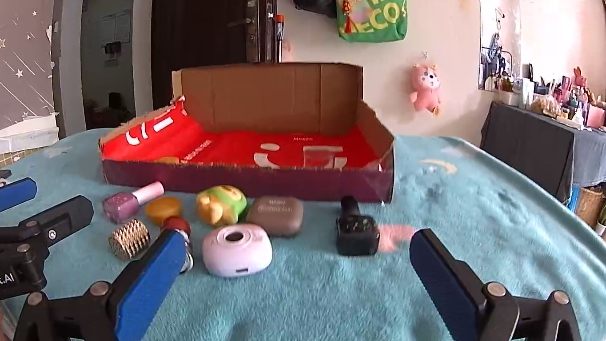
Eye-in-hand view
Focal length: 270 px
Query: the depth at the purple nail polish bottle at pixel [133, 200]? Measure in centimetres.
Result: 24 centimeters.
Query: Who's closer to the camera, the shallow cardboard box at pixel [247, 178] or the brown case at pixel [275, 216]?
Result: The brown case.
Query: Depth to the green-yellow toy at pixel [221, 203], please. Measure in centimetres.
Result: 22 centimeters.
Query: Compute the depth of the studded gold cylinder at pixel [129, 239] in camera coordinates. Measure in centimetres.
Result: 18 centimeters.
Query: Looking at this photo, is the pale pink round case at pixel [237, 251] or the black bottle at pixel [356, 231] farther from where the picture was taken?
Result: The black bottle.
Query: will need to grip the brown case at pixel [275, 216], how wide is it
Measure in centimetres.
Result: 5 centimeters.
